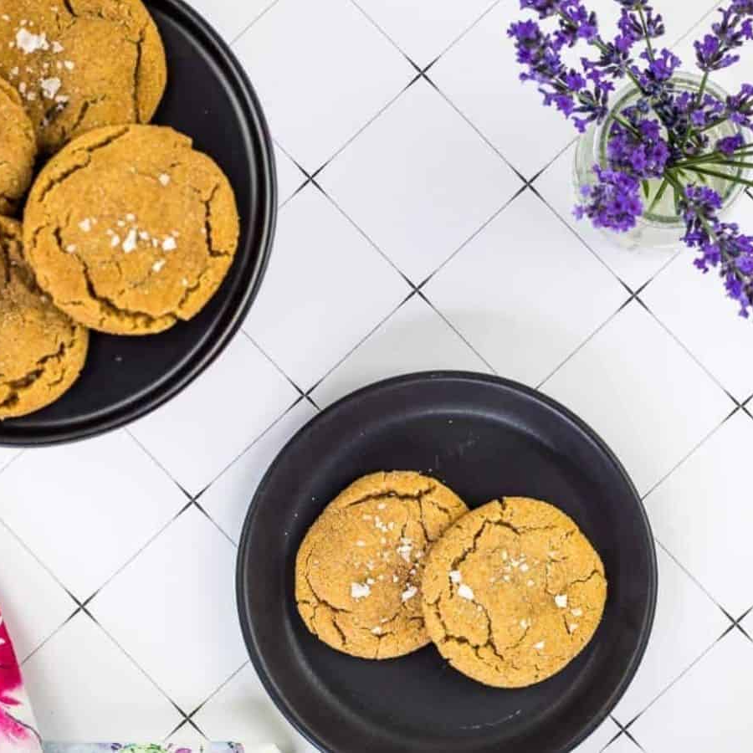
Check whether the width of the clear glass jar seen at (663, 212) is under 11 cm. (Y/N)
Y
How far apart, point to point, are the purple lavender bloom seen at (735, 260) and the clear glass jar seen at (663, 212)?
6.8 cm
Estimate the distance from the camera to the clear glass jar seen at (663, 212).
65.2 cm
